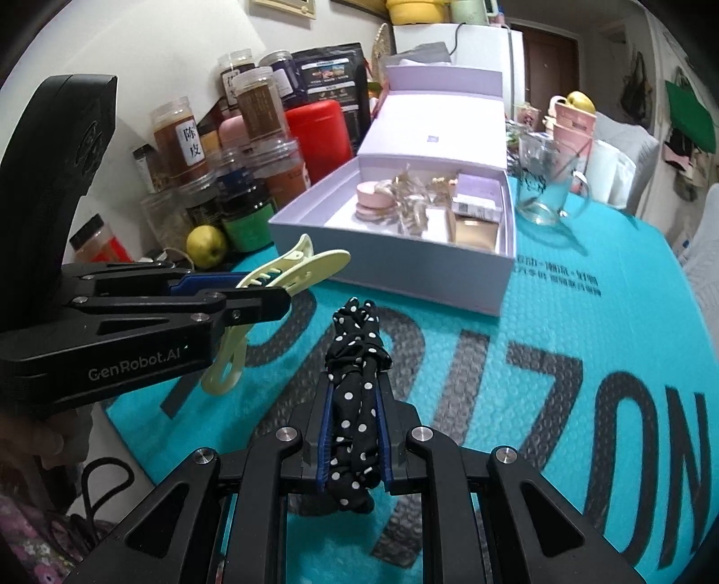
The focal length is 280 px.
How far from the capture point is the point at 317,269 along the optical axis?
0.16 m

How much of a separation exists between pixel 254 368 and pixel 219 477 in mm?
148

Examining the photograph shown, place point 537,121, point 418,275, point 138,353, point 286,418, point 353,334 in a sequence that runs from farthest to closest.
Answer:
point 537,121
point 418,275
point 286,418
point 353,334
point 138,353

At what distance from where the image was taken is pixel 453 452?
65 millimetres

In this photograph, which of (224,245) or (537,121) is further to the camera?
(537,121)

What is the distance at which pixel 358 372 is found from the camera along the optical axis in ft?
0.35

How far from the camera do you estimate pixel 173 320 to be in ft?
0.25

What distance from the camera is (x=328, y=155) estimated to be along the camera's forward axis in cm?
36.5

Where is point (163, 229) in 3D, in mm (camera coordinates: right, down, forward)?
(-284, -116, 333)

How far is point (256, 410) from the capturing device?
175 millimetres

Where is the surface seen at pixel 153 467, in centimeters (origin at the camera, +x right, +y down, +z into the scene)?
(-15.3, 12.3, 14.3)

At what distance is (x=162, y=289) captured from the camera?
0.416ft

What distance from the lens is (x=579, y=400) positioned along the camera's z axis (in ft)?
0.46

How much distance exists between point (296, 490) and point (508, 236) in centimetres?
24.3

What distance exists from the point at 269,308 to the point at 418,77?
52.5 centimetres

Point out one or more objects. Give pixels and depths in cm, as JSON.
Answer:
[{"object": "polka-dot scrunchie", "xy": [355, 360], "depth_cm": 10.9}]

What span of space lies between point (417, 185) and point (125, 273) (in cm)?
30.2

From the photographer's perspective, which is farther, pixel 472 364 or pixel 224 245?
pixel 224 245
